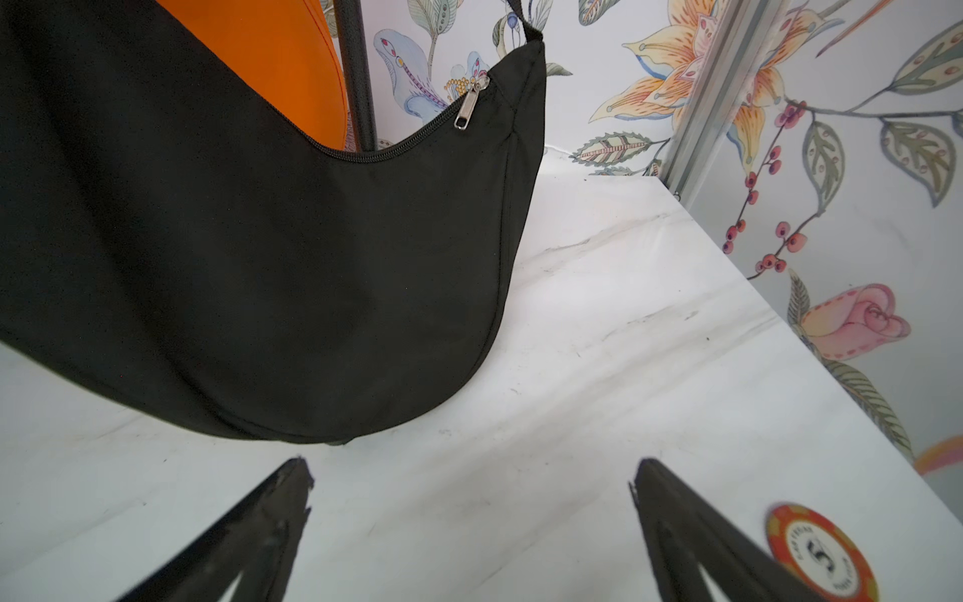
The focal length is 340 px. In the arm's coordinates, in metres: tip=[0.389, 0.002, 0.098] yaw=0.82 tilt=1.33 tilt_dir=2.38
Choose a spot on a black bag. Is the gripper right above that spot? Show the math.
Black bag: pixel (259, 283)
Spot straight below the gripper: (466, 565)
Error right in the image ≈ -0.086 m
Error up in the image ≈ 0.063 m
Image right, in the arm's axes = (cos(yaw), sin(yaw)) = (cos(0.82), sin(0.82)) = (0.682, 0.731)
Image up, in the arm's axes = (-sin(yaw), cos(yaw)) = (-0.731, 0.682)
Move = error right · image right + error up · image up = -0.086 · (0.682, 0.731) + 0.063 · (-0.731, 0.682) = (-0.105, -0.020) m
New position = tip + move = (0.389, 0.002) + (-0.105, -0.020) = (0.284, -0.018) m
Distance to move = √((-0.105)² + (-0.020)²) = 0.107 m
Lined up (within 0.02 m)? 0.107 ≥ 0.02, so no
